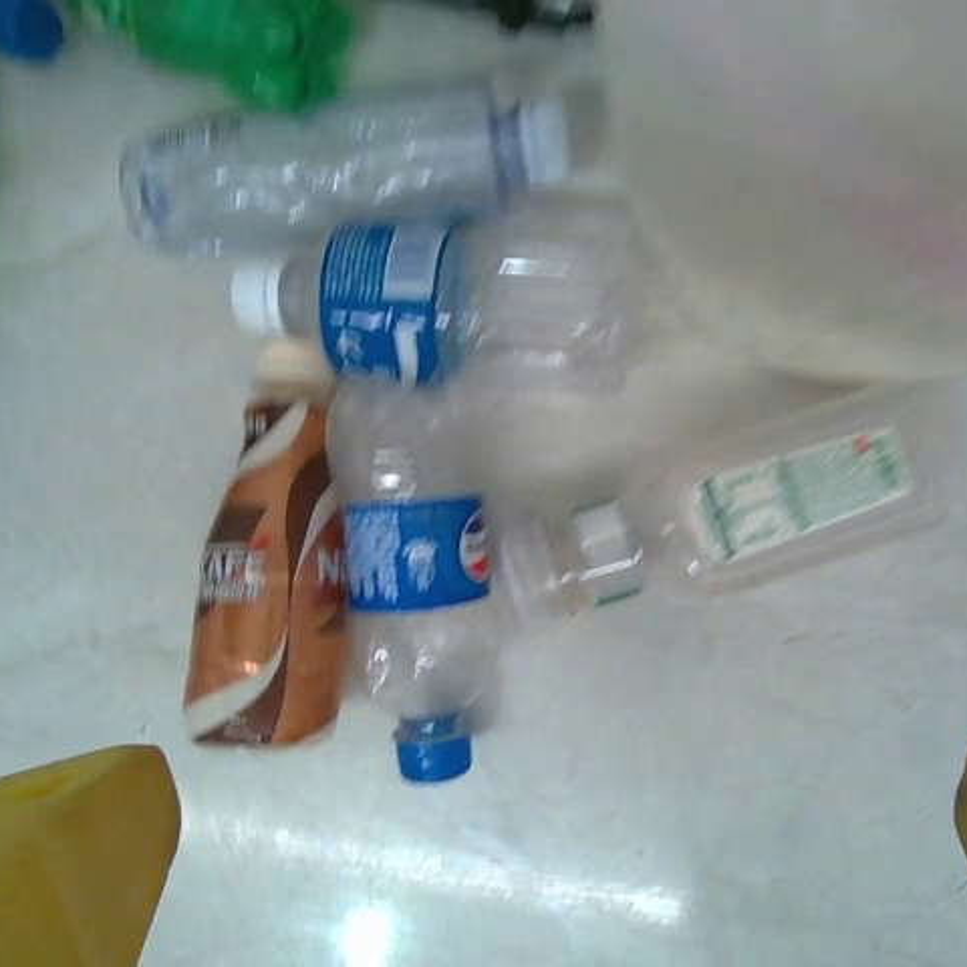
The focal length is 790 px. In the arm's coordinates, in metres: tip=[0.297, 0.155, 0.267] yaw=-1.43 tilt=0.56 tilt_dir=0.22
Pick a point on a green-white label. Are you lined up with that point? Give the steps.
Green-white label: at (764, 504)
Going straight down, the gripper lands at: (591, 622)
Gap right in the image ≈ 0.062 m
Gap up in the image ≈ 0.046 m
Image right, in the arm's axes = (cos(yaw), sin(yaw)) = (cos(-1.43), sin(-1.43)) = (0.140, -0.990)
Image up, in the arm's axes = (-sin(yaw), cos(yaw)) = (0.990, 0.140)
Move = gap right · image right + gap up · image up = 0.062 · (0.140, -0.990) + 0.046 · (0.990, 0.140) = (0.054, -0.055) m
New position = tip + move = (0.297, 0.155) + (0.054, -0.055) = (0.351, 0.100) m
Distance to move = √(0.054² + (-0.055)²) = 0.077 m
Lined up (within 0.02 m)? 0.077 ≥ 0.02, so no
